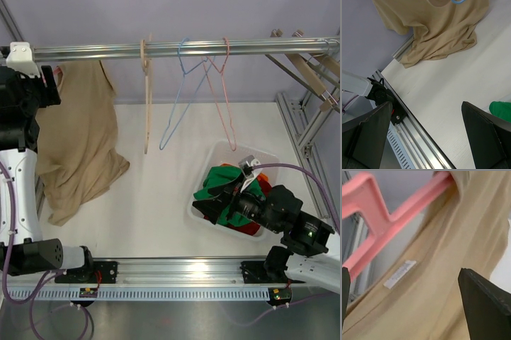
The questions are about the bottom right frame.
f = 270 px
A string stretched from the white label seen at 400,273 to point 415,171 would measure 438 millimetres.
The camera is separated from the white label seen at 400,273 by 226 millimetres.
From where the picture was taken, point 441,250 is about 236 millimetres away.
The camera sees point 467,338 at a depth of 508 millimetres.
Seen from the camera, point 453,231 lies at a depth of 234 millimetres.
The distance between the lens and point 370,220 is 153 millimetres.
